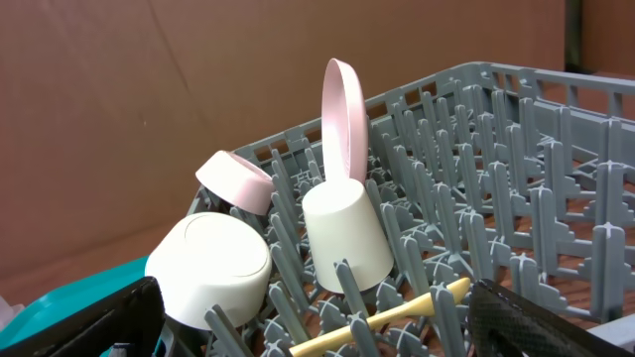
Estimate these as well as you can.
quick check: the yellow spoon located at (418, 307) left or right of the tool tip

Going by the photo, right.

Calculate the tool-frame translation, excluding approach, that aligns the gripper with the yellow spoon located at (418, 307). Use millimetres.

The gripper should go 79mm right and 123mm down.

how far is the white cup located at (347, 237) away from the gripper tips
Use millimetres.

178mm in a straight line.

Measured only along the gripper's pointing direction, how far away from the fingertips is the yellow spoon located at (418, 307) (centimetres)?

11.2cm in the pointing direction.

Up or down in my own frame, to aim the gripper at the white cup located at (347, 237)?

Move the gripper down.

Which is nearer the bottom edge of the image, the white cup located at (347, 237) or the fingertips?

The fingertips are closer to the bottom edge than the white cup located at (347, 237).

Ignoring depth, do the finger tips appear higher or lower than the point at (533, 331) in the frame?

The finger tips are higher in the frame.

